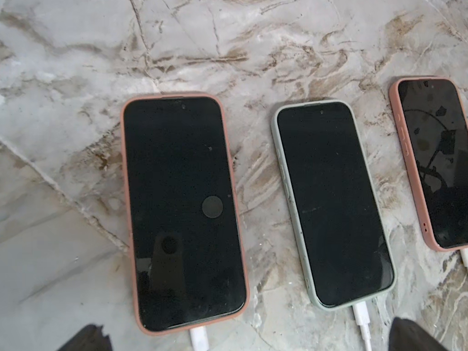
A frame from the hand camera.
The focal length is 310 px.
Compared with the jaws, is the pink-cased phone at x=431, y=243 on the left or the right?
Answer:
right
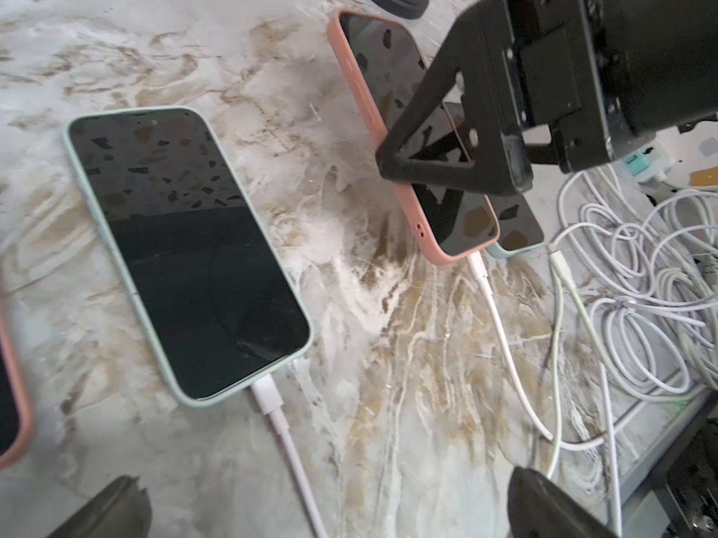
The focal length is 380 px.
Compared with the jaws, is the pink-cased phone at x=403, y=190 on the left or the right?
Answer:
right
